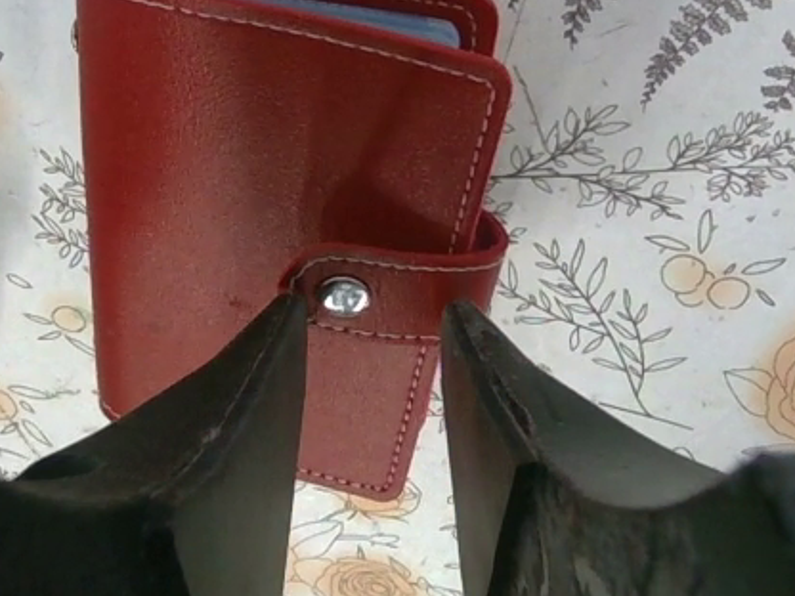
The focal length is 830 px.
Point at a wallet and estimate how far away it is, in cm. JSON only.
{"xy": [299, 86], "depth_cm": 13.8}
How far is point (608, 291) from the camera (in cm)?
17.3
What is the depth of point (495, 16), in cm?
14.3
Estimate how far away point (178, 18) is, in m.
0.14
